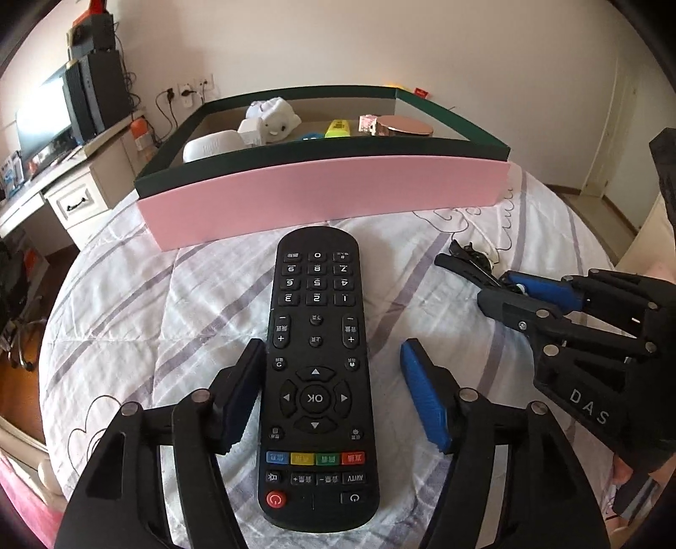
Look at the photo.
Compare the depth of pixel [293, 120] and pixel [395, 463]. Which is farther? pixel [293, 120]
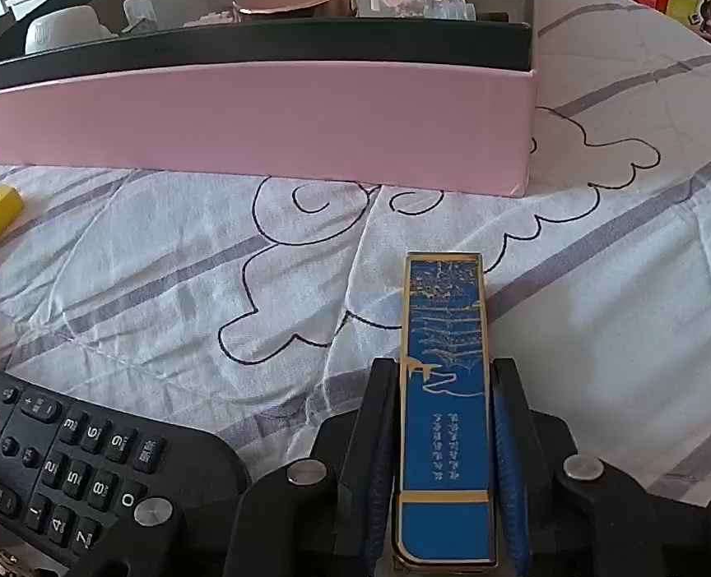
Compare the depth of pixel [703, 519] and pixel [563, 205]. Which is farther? pixel [563, 205]
